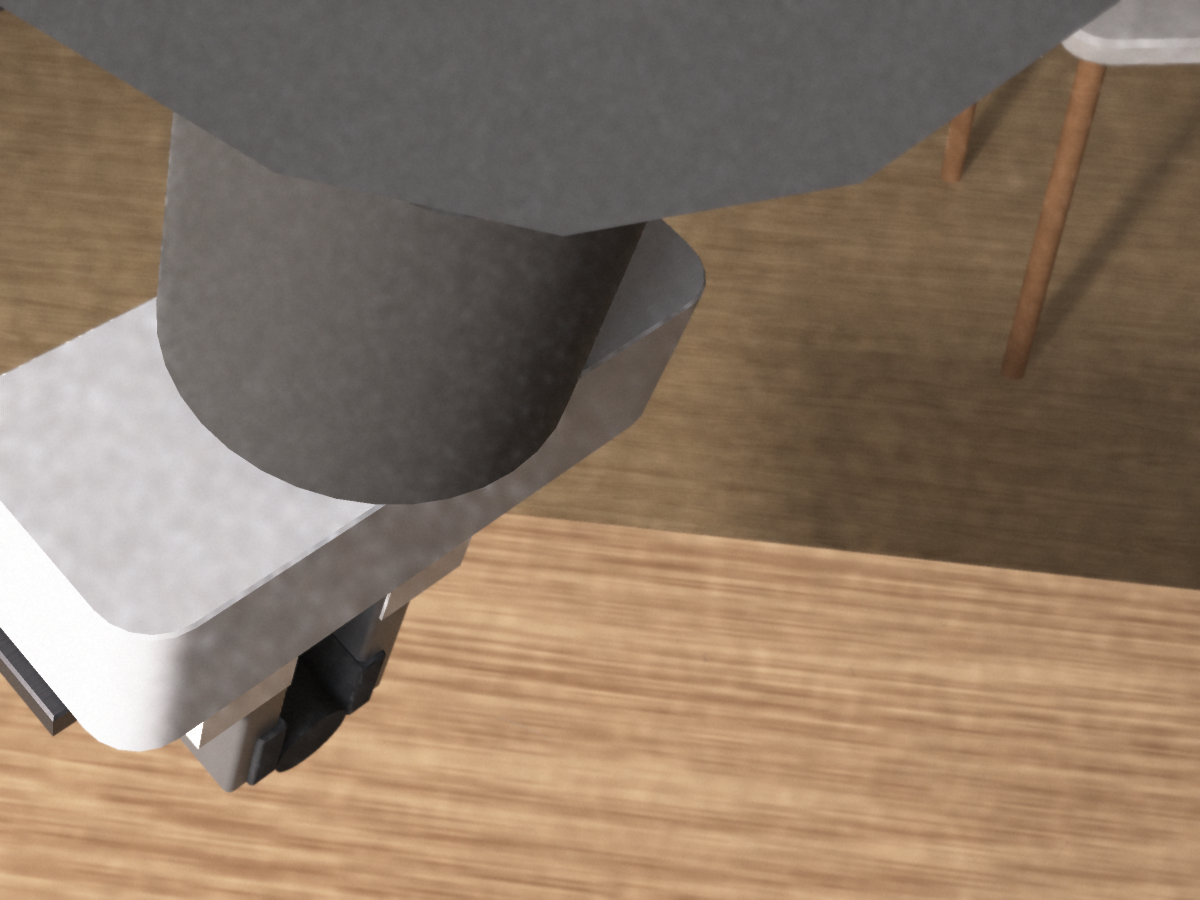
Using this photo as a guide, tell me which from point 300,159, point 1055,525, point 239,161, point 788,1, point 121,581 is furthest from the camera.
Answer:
point 1055,525

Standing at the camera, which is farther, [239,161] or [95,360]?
[95,360]

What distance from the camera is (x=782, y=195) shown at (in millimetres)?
116

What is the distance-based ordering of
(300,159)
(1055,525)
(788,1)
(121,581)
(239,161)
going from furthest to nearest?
1. (1055,525)
2. (121,581)
3. (239,161)
4. (300,159)
5. (788,1)

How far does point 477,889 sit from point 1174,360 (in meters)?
1.543

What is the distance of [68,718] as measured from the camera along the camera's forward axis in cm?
23.5

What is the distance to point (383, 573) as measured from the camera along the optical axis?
0.812ft

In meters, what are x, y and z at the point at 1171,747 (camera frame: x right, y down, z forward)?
(0.237, 0.123, 0.685)

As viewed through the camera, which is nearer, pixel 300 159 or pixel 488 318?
pixel 300 159

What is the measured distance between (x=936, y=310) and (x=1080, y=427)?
24.2 cm

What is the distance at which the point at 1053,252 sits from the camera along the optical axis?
5.922 feet

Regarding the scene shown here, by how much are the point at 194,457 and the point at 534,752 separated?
1.564 ft

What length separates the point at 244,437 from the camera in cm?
21.6

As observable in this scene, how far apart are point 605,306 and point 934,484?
1.657 metres

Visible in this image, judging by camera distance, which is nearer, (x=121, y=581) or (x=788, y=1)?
(x=788, y=1)

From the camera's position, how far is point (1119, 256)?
210.1cm

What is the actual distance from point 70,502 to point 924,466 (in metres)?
1.689

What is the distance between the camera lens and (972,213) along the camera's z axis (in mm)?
2159

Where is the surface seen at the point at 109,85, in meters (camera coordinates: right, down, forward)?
(-0.696, -0.517, 2.344)

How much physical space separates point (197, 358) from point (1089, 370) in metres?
1.855

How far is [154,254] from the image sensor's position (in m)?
2.088

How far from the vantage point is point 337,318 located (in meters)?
0.191

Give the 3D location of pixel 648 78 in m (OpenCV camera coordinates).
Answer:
(0.003, -0.025, 0.113)
